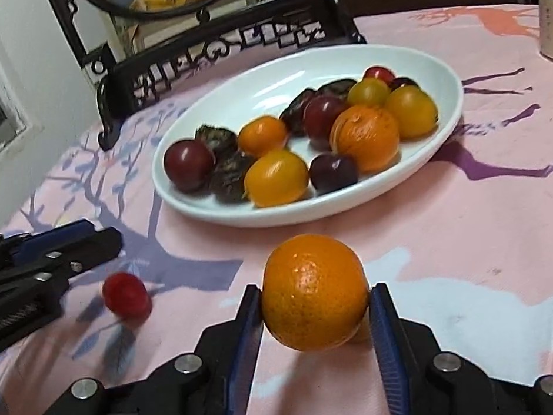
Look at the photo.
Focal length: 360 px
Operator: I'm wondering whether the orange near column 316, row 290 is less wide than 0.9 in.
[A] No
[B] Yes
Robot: [A]
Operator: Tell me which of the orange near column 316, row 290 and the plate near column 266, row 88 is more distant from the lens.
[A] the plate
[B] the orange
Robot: [A]
